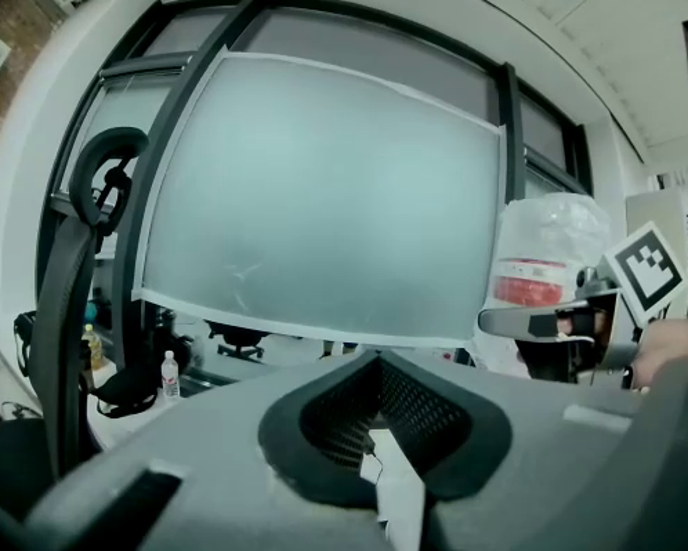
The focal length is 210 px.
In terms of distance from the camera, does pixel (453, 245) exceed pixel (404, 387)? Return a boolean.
True
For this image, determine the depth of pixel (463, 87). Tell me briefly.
Maybe 779 mm.
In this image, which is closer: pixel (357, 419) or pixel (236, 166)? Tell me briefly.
Pixel (357, 419) is in front.
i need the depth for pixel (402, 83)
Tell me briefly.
Estimated at 763 mm.
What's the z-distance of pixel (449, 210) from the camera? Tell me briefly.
That's 848 mm.
